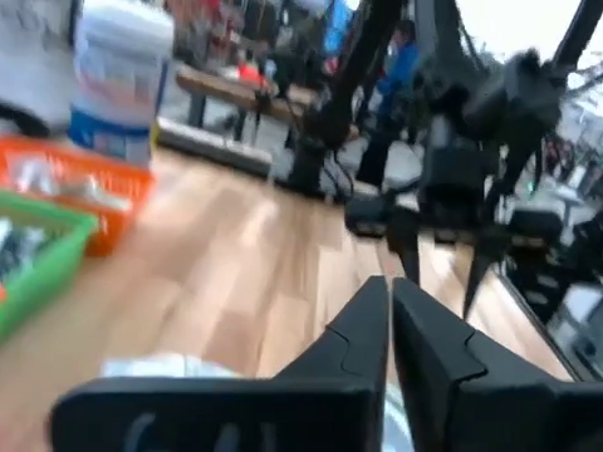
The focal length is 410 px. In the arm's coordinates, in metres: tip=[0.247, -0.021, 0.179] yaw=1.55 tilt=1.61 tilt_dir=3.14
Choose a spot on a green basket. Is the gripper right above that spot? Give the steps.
Green basket: pixel (34, 284)
Where the gripper would land: below the picture
Offset right in the picture ≈ -0.195 m
Offset up in the picture ≈ 0.151 m
Picture right, in the arm's axes = (cos(yaw), sin(yaw)) = (cos(1.55), sin(1.55)) = (0.021, 1.000)
Picture up, in the arm's axes = (-sin(yaw), cos(yaw)) = (-1.000, 0.021)
Move = offset right · picture right + offset up · picture up = -0.195 · (0.021, 1.000) + 0.151 · (-1.000, 0.021) = (-0.155, -0.192) m
Target = tip + move = (0.247, -0.021) + (-0.155, -0.192) = (0.092, -0.213) m
Length of the move = √((-0.155)² + (-0.192)²) = 0.247 m
Lined up (within 0.02 m)? 0.247 ≥ 0.02, so no
